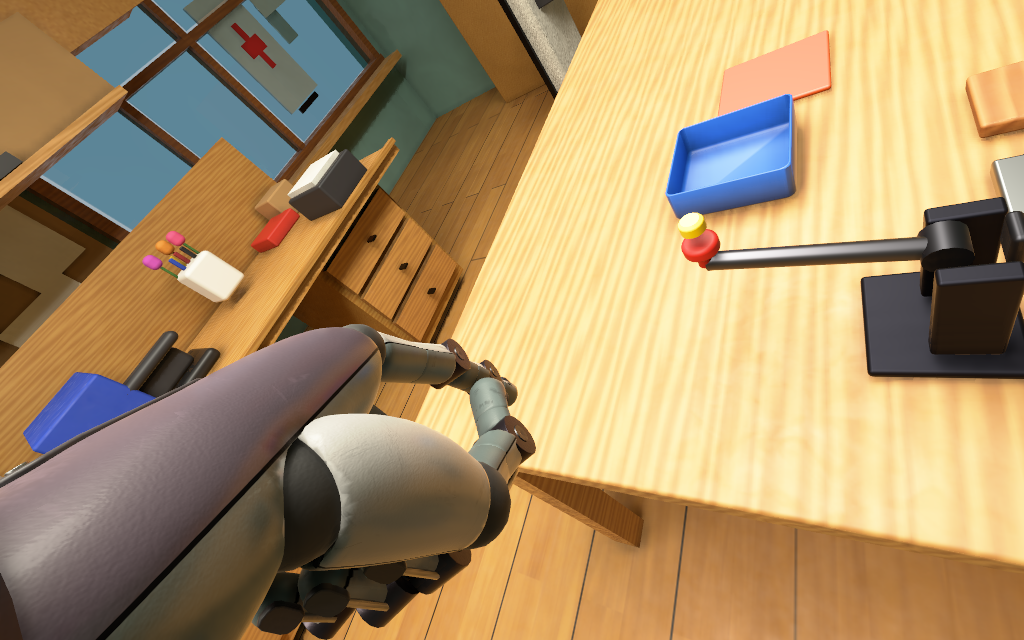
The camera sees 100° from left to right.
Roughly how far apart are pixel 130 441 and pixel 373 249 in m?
1.927

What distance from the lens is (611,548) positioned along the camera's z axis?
117.7 cm

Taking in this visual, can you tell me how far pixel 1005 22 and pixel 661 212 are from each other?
0.429 m

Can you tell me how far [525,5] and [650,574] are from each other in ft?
8.155

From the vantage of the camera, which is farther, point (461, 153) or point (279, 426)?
point (461, 153)

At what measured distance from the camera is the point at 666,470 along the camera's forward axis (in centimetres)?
44.6

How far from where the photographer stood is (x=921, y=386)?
1.202ft

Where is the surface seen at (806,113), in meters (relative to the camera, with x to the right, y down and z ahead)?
(0.414, -0.290, 0.609)

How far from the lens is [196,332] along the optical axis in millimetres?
1925

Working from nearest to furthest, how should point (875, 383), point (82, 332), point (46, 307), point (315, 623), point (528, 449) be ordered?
point (315, 623)
point (528, 449)
point (875, 383)
point (82, 332)
point (46, 307)

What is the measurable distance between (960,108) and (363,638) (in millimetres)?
1921

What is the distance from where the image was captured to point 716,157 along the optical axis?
0.657 meters

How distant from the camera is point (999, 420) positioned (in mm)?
328

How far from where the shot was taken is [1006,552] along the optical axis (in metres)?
0.291

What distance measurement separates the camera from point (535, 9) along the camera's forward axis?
222.3 centimetres

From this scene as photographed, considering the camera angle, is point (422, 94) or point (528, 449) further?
point (422, 94)

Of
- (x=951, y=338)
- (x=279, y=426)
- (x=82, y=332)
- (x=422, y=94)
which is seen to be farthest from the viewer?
(x=422, y=94)

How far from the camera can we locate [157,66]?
262.4cm

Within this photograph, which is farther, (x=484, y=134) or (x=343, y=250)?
(x=484, y=134)

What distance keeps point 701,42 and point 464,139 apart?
3.029m

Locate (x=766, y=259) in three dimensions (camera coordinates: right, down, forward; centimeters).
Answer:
(22.0, -5.2, 37.4)

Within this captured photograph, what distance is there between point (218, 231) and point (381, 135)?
229.9cm

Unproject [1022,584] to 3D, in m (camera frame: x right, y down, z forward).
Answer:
(0.896, 0.464, 0.760)
